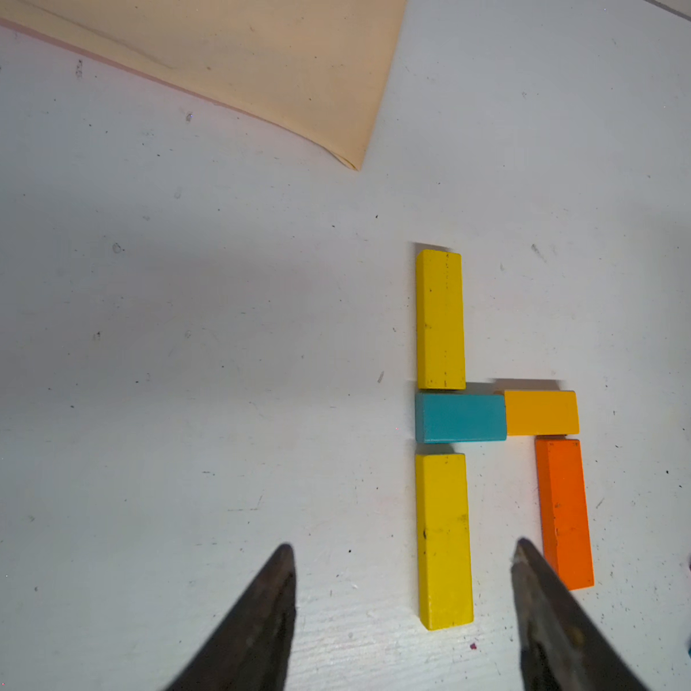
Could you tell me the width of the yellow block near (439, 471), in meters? about 0.032 meters
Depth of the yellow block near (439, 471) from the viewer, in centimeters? about 23.9 centimeters
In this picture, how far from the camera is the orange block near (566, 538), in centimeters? about 25.8 centimeters
